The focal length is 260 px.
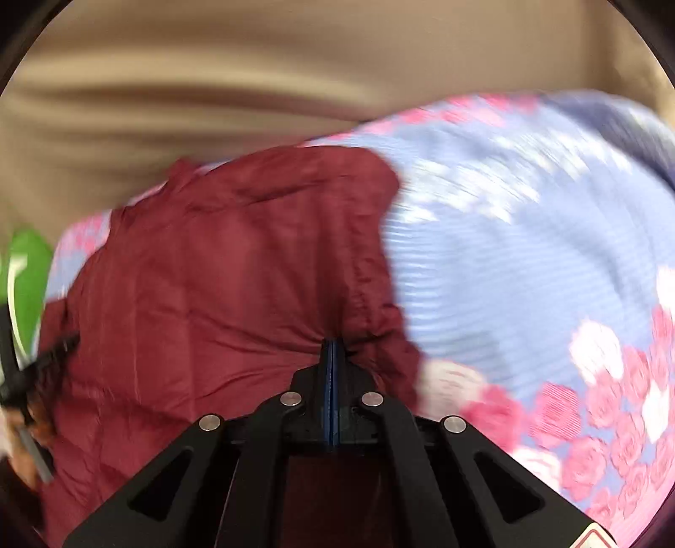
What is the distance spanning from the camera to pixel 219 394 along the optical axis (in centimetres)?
11.9

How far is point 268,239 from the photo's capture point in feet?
0.49

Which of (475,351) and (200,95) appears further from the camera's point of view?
(200,95)

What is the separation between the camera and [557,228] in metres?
0.13

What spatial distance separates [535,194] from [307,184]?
0.17 meters

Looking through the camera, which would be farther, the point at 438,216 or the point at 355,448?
the point at 438,216

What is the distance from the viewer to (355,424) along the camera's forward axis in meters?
0.07

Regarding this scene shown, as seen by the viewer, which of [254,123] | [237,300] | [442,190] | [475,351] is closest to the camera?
[475,351]

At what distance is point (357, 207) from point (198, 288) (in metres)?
0.11

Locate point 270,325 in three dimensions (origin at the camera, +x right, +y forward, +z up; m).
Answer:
(-0.036, 0.133, -0.022)

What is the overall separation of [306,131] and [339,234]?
196 mm

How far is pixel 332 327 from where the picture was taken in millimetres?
125

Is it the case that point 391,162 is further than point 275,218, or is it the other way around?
point 391,162

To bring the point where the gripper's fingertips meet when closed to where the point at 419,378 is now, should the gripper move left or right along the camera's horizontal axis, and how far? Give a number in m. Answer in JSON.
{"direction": "right", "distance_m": 0.036}

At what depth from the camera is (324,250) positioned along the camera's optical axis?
0.14m

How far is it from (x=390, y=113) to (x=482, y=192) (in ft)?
0.53

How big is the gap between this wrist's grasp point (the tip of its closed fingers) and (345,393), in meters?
0.05

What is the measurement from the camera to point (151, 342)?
5.28 inches

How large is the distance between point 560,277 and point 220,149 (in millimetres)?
350

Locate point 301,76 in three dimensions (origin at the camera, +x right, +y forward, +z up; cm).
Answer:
(-3.8, 20.4, 21.3)

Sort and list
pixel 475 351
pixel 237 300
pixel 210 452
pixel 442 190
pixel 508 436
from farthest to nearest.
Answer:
pixel 442 190 > pixel 237 300 > pixel 475 351 > pixel 508 436 > pixel 210 452

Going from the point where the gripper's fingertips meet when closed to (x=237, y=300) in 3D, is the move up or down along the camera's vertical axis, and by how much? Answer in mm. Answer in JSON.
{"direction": "up", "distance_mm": 26}

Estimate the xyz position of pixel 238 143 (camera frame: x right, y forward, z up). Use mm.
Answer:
(-119, 260, 166)

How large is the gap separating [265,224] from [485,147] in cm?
19.3

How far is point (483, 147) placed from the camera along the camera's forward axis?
17.9 cm

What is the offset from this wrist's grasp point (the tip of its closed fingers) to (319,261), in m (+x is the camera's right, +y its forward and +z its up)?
(-0.011, 0.007, 0.048)

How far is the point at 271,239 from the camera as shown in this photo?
151 mm
